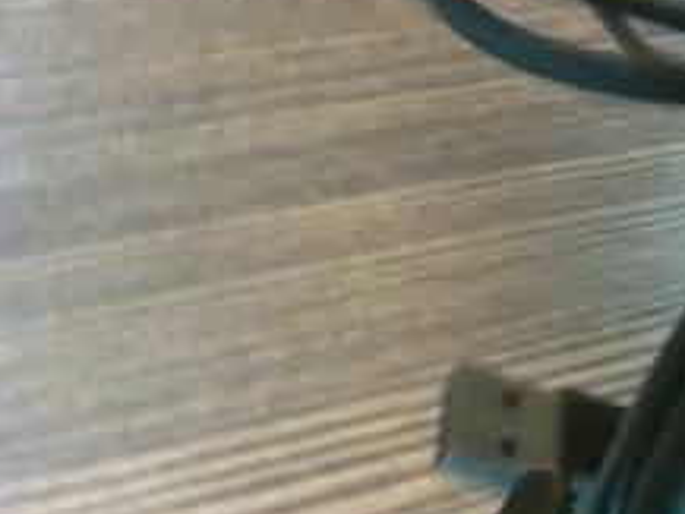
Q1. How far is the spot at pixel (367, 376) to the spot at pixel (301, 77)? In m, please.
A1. roughly 0.068 metres

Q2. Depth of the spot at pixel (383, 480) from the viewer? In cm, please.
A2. Depth: 24.4 centimetres.

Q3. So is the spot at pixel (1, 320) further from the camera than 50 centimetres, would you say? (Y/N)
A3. N.

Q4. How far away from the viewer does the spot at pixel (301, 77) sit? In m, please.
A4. It's roughly 0.210 metres from the lens.

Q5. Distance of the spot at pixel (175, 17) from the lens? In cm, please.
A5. It's roughly 20.4 centimetres from the lens.

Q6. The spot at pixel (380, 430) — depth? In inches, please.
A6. I'd estimate 9.4 inches.

